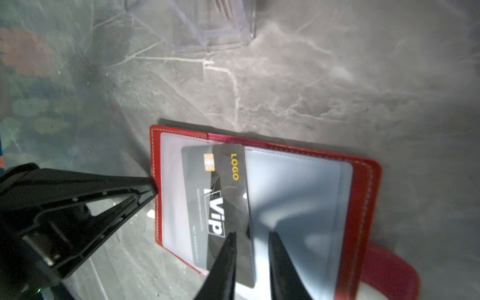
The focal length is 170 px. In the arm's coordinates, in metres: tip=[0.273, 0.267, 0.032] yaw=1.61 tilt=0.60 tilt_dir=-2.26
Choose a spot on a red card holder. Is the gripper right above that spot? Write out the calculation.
Red card holder: pixel (364, 187)
Where the gripper would land: (248, 241)
Error right in the picture ≈ 0.054 m
Error up in the picture ≈ 0.033 m
Picture right, in the arm's axes = (cos(yaw), sin(yaw)) = (cos(1.61), sin(1.61)) = (-0.039, 0.999)
Picture up, in the arm's axes = (-sin(yaw), cos(yaw)) = (-0.999, -0.039)
Move = error right * picture right + error up * picture up = 0.054 * (-0.039, 0.999) + 0.033 * (-0.999, -0.039) = (-0.035, 0.053) m
New position = tip + move = (0.273, 0.267) + (-0.035, 0.053) = (0.238, 0.320) m
Length of the move = sqrt((-0.035)^2 + 0.053^2) = 0.064 m
Lined up (within 0.02 m)? 0.064 >= 0.02, so no
